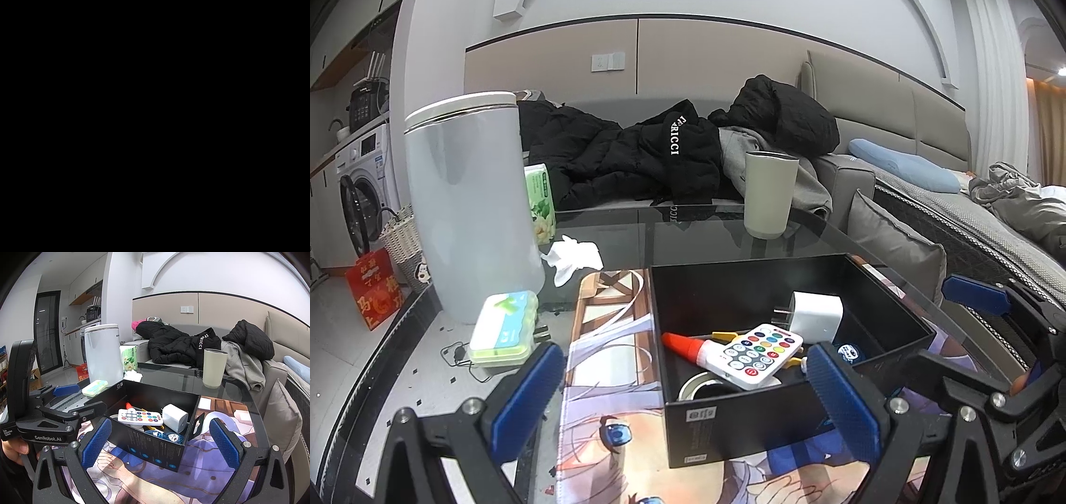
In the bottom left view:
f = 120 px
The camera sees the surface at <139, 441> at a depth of 14.1 centimetres.
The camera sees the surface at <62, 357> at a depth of 217.2 centimetres.
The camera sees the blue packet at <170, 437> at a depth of 18.7 centimetres.
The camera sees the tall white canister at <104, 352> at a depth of 36.2 centimetres.
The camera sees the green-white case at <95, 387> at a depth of 31.0 centimetres.
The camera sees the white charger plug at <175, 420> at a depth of 19.9 centimetres.
